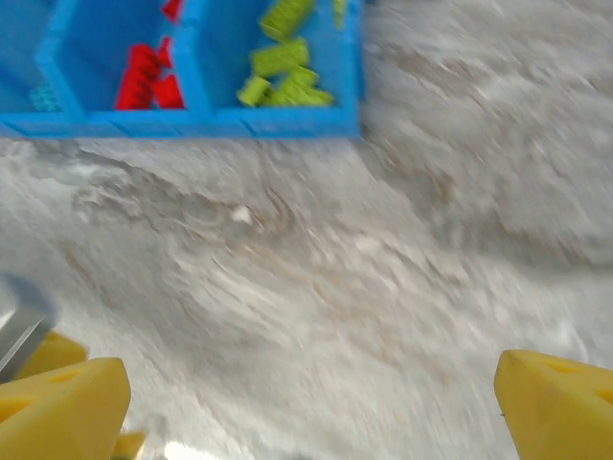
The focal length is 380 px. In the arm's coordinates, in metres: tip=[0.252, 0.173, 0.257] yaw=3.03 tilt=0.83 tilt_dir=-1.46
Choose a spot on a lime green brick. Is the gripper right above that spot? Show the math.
Lime green brick: pixel (275, 59)
Spot straight below the gripper: (380, 369)
Offset right in the image: about -0.087 m
Offset up in the image: about 0.327 m
Image right, in the arm's axes = (cos(yaw), sin(yaw)) = (cos(3.03), sin(3.03)) = (-0.994, 0.111)
Image up, in the arm's axes = (-sin(yaw), cos(yaw)) = (-0.111, -0.994)
Move = offset right * image right + offset up * image up = -0.087 * (-0.994, 0.111) + 0.327 * (-0.111, -0.994) = (0.050, -0.335) m
New position = tip + move = (0.252, 0.173) + (0.050, -0.335) = (0.302, -0.162) m
Length of the move = sqrt(0.050^2 + (-0.335)^2) = 0.339 m
Lined up (within 0.02 m)? 0.339 >= 0.02, so no
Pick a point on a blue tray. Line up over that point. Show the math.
Blue tray: pixel (69, 45)
Spot straight below the gripper: (380, 369)
Offset right in the image: about -0.279 m
Offset up in the image: about 0.313 m
Image right, in the arm's axes = (cos(yaw), sin(yaw)) = (cos(3.03), sin(3.03)) = (-0.994, 0.111)
Image up, in the arm's axes = (-sin(yaw), cos(yaw)) = (-0.111, -0.994)
Move = offset right * image right + offset up * image up = -0.279 * (-0.994, 0.111) + 0.313 * (-0.111, -0.994) = (0.243, -0.342) m
New position = tip + move = (0.252, 0.173) + (0.243, -0.342) = (0.495, -0.169) m
Length of the move = sqrt(0.243^2 + (-0.342)^2) = 0.420 m
Lined up to begin with (within 0.02 m)? 0.420 >= 0.02, so no
